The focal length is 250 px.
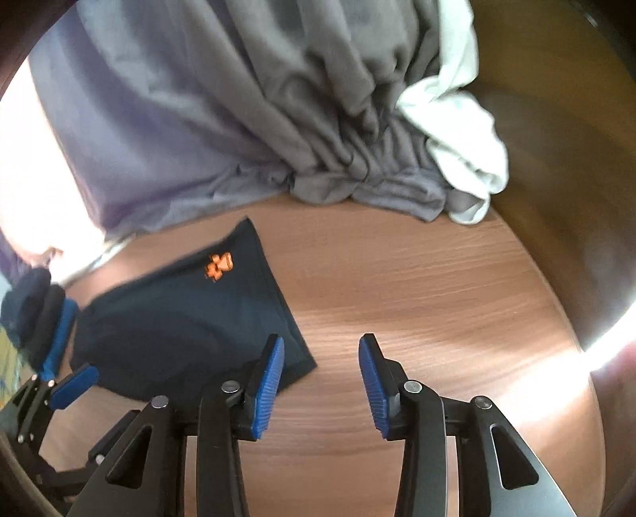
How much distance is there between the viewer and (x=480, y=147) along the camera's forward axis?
21.2cm

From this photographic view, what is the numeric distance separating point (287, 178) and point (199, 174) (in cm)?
17.9

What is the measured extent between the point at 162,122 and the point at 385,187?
0.410 metres

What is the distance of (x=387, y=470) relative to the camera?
0.400ft

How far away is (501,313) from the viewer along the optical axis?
0.598ft

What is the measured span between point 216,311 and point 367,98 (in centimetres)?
29.4

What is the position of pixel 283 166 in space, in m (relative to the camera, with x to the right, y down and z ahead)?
(-0.061, -0.173, 0.369)

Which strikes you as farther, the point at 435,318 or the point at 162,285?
the point at 162,285

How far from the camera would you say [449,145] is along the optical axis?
9.05 inches

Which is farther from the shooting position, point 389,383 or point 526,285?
point 526,285

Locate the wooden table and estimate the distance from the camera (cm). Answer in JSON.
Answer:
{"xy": [417, 278], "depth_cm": 23.1}

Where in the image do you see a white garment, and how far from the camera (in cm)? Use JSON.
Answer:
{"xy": [457, 131], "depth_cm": 21.8}

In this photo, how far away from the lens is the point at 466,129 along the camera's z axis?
213 mm

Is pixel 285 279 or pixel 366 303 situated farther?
pixel 285 279

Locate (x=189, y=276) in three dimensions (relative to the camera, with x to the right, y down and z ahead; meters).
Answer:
(-0.176, 0.005, 0.294)

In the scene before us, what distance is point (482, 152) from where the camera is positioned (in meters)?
0.212

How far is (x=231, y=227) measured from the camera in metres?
0.362

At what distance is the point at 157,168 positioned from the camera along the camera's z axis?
0.338m

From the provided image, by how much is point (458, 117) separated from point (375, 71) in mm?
115
